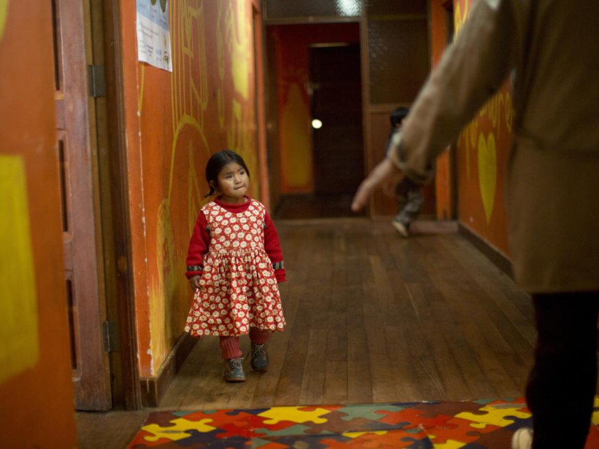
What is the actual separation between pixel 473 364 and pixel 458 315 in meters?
0.80

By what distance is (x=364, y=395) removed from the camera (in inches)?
105

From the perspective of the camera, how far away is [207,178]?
2.96 meters

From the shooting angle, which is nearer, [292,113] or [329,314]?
[329,314]

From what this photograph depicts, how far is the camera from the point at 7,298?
1.64m

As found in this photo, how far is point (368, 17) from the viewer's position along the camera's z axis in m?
7.37

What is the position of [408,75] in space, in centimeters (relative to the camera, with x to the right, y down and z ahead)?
(103, -141, 747)

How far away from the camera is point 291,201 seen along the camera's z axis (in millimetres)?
9679

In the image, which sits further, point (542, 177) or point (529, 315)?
point (529, 315)

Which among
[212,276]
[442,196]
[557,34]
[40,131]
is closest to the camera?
[557,34]

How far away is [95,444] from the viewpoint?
7.65 feet

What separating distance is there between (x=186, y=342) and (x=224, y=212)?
2.15 ft

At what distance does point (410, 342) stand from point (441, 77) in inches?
84.7

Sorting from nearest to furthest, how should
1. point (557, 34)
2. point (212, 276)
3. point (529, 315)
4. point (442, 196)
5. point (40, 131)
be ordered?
point (557, 34) → point (40, 131) → point (212, 276) → point (529, 315) → point (442, 196)

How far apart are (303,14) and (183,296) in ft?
16.0

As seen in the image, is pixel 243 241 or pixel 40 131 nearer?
pixel 40 131

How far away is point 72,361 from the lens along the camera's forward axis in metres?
2.67

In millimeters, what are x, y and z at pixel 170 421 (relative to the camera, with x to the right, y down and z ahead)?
(-409, 628, 2500)

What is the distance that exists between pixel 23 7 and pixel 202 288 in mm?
1388

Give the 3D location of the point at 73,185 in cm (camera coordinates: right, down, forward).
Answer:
(-73, -13, 255)

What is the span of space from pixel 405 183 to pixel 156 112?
13.2 feet

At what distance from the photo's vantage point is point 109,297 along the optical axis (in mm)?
2617

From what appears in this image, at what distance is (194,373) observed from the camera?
3.04 m
